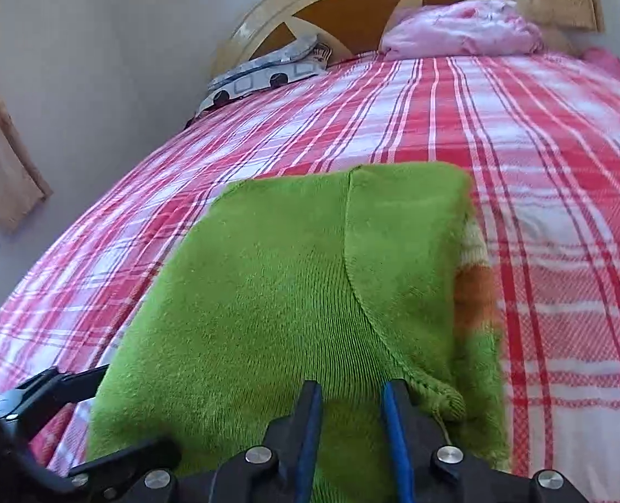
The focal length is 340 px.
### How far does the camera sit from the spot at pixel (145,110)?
1944 mm

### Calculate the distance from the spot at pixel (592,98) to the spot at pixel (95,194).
2044 mm

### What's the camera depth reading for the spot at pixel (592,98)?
373 mm

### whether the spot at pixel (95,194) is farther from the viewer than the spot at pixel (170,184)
Yes

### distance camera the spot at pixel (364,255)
155 mm

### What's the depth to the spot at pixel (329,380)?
118 mm

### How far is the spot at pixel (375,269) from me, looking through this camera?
144 mm

